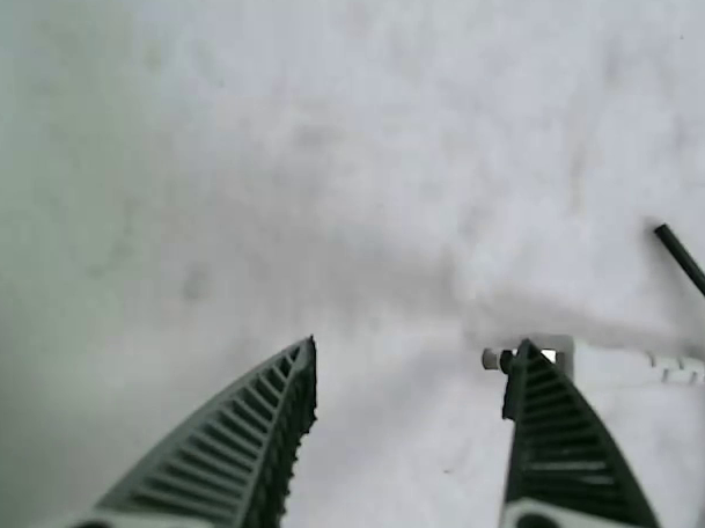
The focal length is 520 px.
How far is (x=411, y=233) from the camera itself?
13.8 cm

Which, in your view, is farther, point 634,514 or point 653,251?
point 653,251

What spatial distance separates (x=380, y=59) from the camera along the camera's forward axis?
0.13m

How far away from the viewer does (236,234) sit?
0.14 metres

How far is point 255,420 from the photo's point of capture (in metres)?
0.09

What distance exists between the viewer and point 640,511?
0.267ft

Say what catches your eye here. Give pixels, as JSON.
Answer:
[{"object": "small white two-prong plug", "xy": [549, 352]}]

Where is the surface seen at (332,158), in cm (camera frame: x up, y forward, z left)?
(2.8, 13.6, 0.5)

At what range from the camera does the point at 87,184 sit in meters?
0.14

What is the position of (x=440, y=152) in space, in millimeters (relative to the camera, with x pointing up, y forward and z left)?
(29, 135, -23)

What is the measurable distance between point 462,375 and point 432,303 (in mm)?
21

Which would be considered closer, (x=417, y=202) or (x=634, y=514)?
(x=634, y=514)

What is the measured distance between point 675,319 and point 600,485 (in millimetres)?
71

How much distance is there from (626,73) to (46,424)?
0.598 ft

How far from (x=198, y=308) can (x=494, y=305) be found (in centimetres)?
8.0

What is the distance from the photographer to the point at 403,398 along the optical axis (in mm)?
144

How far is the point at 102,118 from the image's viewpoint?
13.7 cm
